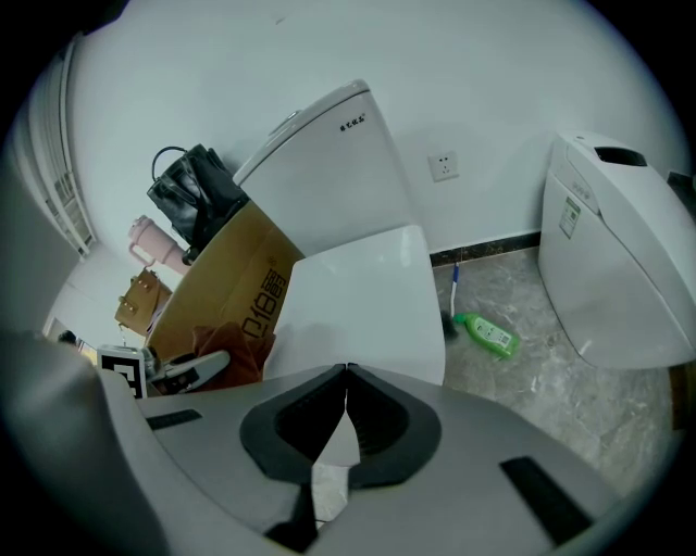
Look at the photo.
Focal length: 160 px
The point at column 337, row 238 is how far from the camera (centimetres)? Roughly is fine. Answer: 42 centimetres from the camera.
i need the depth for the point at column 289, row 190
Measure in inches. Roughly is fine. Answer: Roughly 13 inches.
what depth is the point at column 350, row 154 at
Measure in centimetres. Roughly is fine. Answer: Its depth is about 26 centimetres.
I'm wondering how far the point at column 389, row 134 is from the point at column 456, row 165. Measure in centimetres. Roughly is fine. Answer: About 31 centimetres apart.
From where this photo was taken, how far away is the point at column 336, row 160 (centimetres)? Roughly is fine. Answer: Roughly 27 centimetres.
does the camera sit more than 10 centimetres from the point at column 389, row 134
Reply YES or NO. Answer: YES.
